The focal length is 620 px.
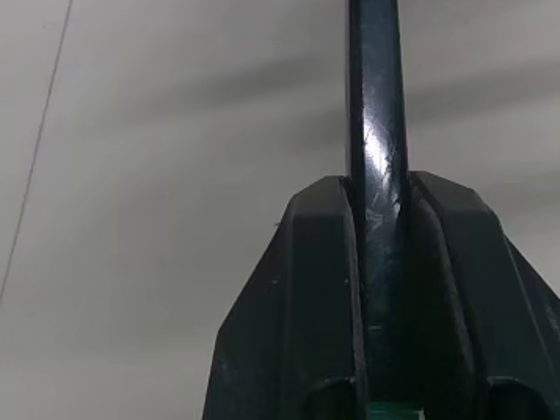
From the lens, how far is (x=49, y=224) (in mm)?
237

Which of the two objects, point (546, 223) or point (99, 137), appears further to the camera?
point (99, 137)

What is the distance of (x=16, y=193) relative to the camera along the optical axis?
252mm

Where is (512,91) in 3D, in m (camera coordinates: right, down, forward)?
(0.071, -0.036, 0.182)

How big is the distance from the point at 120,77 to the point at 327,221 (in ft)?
0.662

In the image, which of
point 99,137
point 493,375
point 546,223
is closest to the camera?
point 493,375

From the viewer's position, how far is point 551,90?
0.582 feet

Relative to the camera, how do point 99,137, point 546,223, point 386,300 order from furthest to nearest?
1. point 99,137
2. point 546,223
3. point 386,300

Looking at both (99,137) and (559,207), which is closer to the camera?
(559,207)

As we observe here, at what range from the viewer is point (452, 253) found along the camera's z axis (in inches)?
2.81

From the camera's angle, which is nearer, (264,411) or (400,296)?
(264,411)

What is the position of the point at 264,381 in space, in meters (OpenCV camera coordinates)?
(-0.001, 0.017, 0.063)

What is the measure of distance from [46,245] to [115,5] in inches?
4.59

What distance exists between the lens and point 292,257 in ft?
0.238

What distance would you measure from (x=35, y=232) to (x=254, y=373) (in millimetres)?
195

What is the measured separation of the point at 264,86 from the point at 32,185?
0.102 m

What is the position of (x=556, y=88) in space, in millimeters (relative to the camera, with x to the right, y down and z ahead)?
(82, -36, 177)

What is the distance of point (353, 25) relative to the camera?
4.06 inches

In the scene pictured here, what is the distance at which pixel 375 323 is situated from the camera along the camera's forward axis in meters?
0.084

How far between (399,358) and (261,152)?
0.135m

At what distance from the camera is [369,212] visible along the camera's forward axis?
3.57 inches

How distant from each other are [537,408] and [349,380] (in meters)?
0.018

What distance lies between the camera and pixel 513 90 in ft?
0.597
